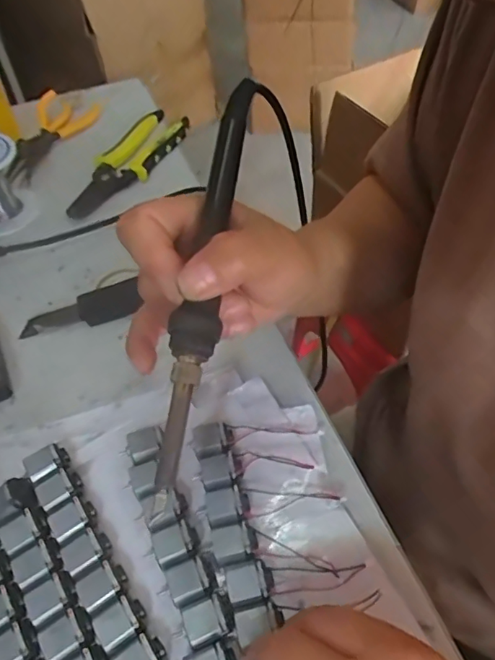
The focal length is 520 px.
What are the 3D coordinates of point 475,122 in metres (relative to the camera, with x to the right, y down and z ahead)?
(0.102, -0.093, 0.236)

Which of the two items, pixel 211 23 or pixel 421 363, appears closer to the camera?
pixel 421 363

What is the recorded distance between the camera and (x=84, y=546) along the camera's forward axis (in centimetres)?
26.7

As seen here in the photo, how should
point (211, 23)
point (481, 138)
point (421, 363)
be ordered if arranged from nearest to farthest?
1. point (481, 138)
2. point (421, 363)
3. point (211, 23)

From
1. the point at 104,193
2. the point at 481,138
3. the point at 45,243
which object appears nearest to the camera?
the point at 481,138

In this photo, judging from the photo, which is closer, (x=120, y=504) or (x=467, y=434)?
(x=467, y=434)

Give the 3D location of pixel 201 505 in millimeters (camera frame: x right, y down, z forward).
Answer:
(-25, 96, 287)

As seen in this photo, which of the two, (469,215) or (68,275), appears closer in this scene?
(469,215)

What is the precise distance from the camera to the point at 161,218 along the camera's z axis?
0.233 m

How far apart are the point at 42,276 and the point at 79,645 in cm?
27.1

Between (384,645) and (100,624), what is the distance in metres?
0.137

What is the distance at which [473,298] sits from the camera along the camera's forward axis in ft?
0.759

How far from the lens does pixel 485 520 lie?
0.270 metres

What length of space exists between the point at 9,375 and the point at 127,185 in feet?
0.690

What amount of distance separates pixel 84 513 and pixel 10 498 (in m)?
0.040

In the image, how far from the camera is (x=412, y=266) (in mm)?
369

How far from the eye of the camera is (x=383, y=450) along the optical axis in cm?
40.8

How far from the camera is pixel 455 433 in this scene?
0.260m

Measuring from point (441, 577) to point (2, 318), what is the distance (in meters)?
0.362

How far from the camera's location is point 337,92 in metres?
0.614

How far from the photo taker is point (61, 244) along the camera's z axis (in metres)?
0.414

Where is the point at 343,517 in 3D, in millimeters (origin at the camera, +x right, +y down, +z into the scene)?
(52, 101, 283)

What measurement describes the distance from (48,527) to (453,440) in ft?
0.705
